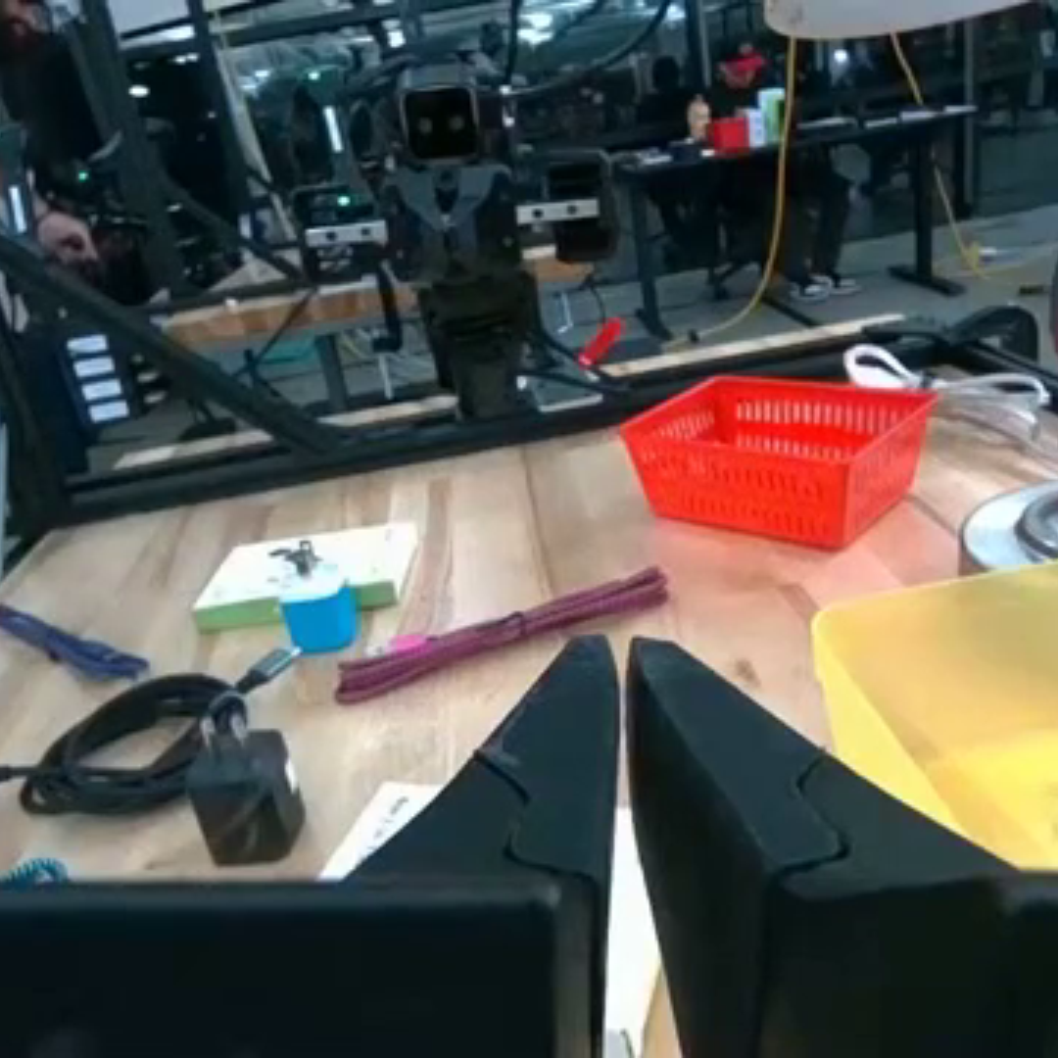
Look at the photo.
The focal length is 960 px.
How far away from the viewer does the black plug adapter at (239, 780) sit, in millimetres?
339 millimetres or so.
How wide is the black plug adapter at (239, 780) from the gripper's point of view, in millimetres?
It's about 37 millimetres across.
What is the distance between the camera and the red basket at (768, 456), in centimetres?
49.8 centimetres, roughly.
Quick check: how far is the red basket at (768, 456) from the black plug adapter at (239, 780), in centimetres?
They're about 30.4 centimetres apart.
